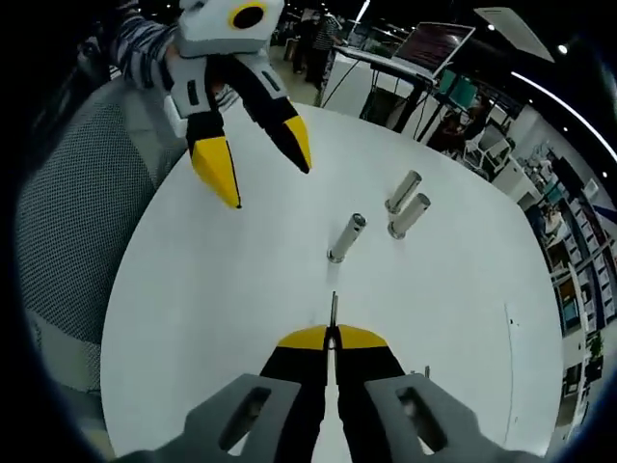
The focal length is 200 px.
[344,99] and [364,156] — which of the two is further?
[344,99]

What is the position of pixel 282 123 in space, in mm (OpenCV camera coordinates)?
(-30, -88, 142)

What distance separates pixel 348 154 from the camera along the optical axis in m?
0.33

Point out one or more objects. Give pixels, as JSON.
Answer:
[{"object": "thin cotter pin", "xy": [333, 307]}]

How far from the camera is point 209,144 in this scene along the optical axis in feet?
0.33

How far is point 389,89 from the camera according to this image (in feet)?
4.75

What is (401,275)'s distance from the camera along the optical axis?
0.22m

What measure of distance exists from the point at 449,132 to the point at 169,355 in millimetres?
2586

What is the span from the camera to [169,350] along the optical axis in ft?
0.38

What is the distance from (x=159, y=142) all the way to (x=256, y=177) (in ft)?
0.55

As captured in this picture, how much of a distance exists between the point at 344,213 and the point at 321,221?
3.4cm

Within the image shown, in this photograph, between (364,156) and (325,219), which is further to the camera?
(364,156)

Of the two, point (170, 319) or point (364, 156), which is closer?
point (170, 319)

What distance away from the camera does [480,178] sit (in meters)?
0.53

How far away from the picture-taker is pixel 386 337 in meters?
0.18

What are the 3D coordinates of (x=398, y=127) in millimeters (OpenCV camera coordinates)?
(309, -430, 689)

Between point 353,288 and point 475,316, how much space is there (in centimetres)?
20.2

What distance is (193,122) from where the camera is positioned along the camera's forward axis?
0.10 m
